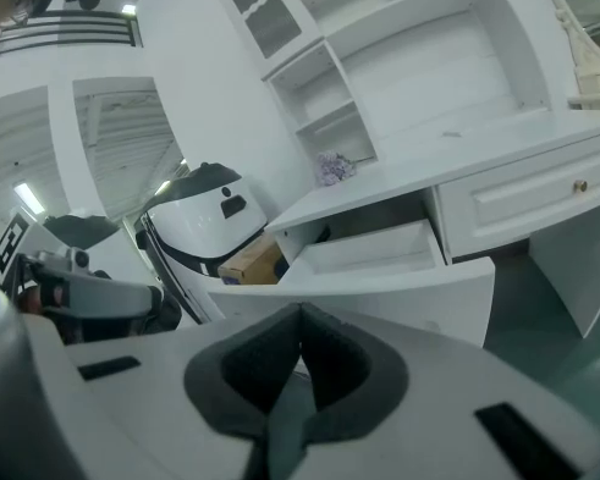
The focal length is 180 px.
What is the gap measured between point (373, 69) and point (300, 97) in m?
0.376

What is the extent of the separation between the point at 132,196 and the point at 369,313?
19.798ft

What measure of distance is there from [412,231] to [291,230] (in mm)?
324

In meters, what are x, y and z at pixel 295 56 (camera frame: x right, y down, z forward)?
(-0.020, -0.662, 0.480)

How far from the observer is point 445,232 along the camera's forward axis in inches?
11.55

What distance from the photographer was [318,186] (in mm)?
702

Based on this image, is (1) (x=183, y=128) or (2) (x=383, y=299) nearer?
(2) (x=383, y=299)

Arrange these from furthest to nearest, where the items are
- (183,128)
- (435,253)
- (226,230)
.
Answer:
(183,128) > (226,230) > (435,253)

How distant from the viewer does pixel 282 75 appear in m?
0.555

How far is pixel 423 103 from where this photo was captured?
0.564 m

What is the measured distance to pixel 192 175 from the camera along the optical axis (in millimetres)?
725

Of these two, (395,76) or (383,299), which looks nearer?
(383,299)

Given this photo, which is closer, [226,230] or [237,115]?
[226,230]

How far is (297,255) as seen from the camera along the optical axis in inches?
21.47

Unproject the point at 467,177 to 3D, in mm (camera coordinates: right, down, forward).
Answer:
(273, -93, 227)

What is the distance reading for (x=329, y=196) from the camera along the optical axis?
0.481 meters

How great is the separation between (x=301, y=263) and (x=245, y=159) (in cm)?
92.2

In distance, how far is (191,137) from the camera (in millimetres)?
1219

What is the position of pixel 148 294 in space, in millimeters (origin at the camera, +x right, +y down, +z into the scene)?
(-116, 46, 120)

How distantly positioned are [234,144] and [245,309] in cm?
116.7

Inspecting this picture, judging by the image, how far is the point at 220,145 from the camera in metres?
1.142

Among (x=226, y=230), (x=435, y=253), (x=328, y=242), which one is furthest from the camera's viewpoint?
(x=226, y=230)

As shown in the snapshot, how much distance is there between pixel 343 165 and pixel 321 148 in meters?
0.336
